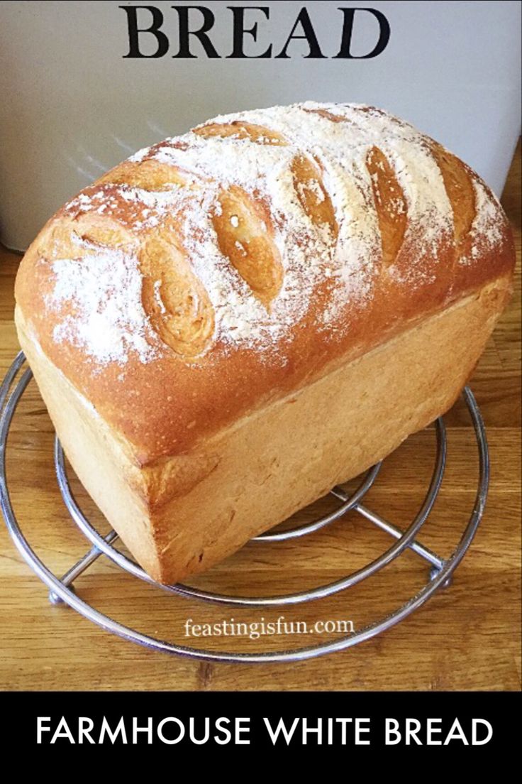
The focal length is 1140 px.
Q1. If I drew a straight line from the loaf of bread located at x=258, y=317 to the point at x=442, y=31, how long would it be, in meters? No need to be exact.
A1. 0.21m

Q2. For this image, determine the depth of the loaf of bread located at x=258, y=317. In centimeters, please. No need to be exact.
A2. 47cm

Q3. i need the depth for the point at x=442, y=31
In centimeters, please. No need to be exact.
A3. 58cm

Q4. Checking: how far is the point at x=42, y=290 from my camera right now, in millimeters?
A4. 479mm

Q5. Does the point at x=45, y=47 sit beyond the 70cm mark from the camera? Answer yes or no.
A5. No

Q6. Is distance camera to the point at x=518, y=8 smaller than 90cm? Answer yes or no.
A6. Yes

